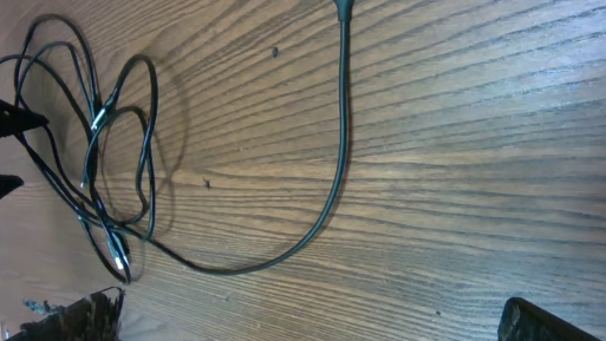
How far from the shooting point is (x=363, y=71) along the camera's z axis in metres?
0.220

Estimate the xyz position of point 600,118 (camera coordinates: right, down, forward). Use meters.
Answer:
(0.126, -0.022, 0.157)

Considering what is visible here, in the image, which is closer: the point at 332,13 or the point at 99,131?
the point at 332,13

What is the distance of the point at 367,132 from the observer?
225 millimetres

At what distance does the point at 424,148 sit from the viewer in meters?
0.205

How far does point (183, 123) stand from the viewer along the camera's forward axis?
0.328 meters

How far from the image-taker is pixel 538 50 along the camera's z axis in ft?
0.546

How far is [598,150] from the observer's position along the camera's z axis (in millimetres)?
159

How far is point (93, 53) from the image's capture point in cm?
39.9

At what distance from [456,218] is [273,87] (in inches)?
5.67

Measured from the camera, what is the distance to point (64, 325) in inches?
2.91

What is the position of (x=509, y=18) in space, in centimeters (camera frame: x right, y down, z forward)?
(9.4, -6.9, 17.1)

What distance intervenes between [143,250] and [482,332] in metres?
0.336

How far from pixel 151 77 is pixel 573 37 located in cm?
30.6

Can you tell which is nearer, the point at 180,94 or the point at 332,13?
the point at 332,13

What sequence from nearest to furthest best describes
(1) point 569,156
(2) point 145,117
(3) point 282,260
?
1. (1) point 569,156
2. (3) point 282,260
3. (2) point 145,117

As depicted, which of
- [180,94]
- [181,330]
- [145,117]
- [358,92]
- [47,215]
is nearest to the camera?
[358,92]

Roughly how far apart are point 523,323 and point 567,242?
0.113 meters

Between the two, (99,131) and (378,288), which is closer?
(378,288)

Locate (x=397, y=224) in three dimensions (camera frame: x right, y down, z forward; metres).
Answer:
(0.056, 0.032, 0.223)

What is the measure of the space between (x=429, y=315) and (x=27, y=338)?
203 millimetres

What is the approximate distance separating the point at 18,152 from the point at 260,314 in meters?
0.503

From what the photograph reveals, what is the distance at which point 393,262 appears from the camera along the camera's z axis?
0.229 metres
